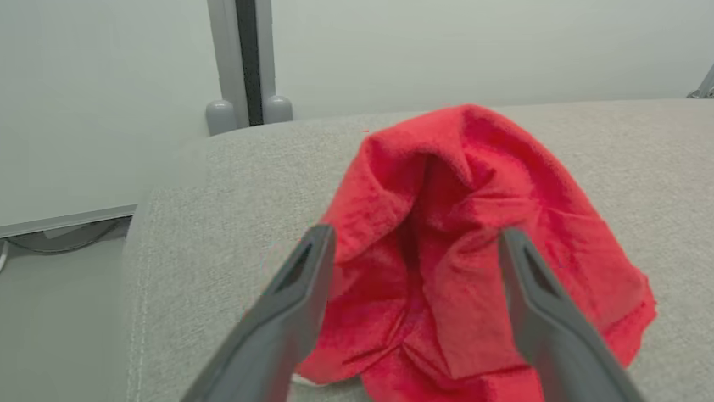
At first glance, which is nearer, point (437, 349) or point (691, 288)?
point (437, 349)

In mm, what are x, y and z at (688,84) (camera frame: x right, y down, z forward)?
(807, -290, 905)

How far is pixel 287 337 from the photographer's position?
78 mm

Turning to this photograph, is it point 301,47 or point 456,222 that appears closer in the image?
point 456,222

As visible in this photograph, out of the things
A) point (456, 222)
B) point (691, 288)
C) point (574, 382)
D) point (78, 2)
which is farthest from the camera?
point (78, 2)

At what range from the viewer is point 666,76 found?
2.834ft

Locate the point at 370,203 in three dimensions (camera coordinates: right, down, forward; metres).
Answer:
(0.004, 0.001, 0.129)

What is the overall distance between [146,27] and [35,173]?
25.3 centimetres

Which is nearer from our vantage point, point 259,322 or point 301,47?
point 259,322

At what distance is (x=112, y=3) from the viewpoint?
50.6 cm

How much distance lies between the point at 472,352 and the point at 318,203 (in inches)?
6.39

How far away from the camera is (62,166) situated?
608mm

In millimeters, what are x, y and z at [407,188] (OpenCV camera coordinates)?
(16, -4, 134)

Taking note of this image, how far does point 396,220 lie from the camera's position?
13.4cm

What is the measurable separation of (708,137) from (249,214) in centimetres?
44.4

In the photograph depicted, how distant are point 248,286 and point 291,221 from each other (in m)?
0.051

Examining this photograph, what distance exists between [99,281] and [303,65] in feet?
1.445

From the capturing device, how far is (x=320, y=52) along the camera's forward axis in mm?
615

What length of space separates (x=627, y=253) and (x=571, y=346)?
22.3 cm

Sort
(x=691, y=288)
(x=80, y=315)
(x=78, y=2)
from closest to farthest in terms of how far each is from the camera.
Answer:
(x=691, y=288) < (x=78, y=2) < (x=80, y=315)

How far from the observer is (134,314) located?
0.795ft

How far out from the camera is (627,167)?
1.050 feet

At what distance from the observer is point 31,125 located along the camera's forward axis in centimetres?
56.3
